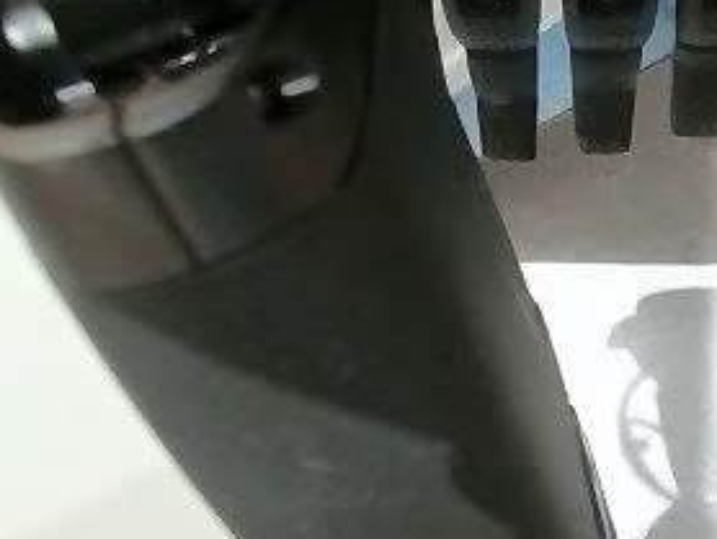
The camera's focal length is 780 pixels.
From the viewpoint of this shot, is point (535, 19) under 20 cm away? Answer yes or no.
yes
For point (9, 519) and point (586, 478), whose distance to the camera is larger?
point (9, 519)
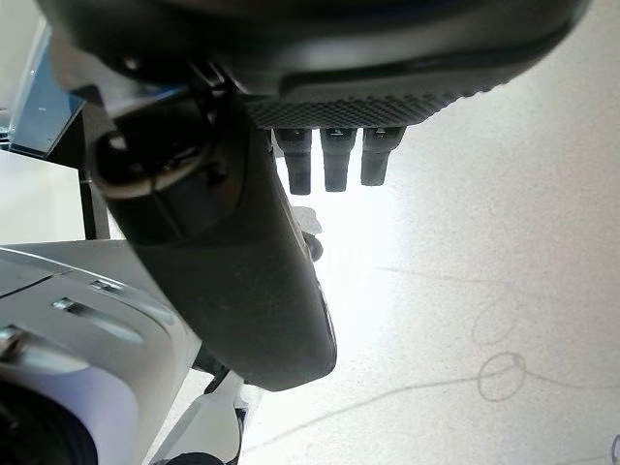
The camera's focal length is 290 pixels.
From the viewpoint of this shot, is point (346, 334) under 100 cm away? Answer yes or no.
yes
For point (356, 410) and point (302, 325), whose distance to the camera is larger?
point (356, 410)
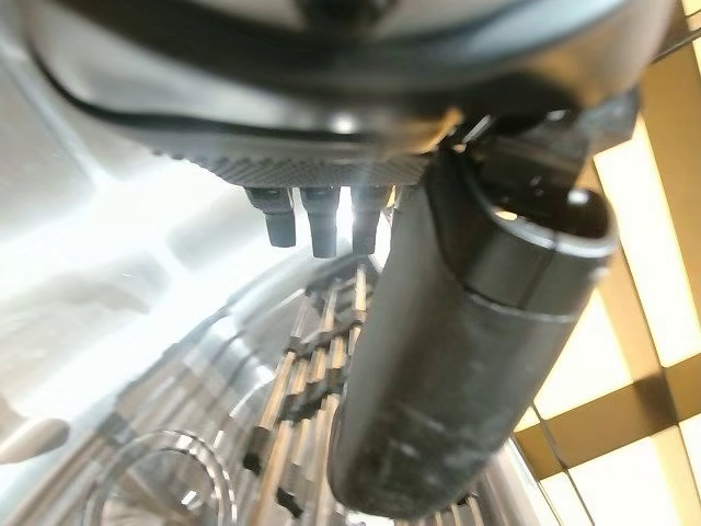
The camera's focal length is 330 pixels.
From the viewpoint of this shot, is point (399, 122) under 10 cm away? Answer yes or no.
yes
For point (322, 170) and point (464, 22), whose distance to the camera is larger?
point (322, 170)
